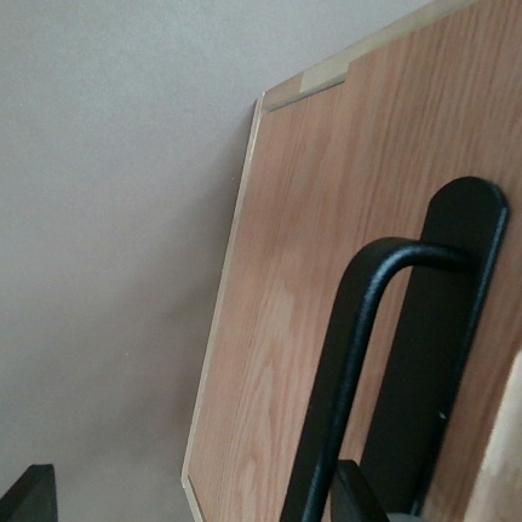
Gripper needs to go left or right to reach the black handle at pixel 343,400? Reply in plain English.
Horizontally, the black handle at pixel 343,400 is offset from the gripper to the right.
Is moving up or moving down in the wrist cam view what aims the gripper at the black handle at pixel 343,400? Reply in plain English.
To point right at the black handle at pixel 343,400, the image-frame shift for the gripper is up.
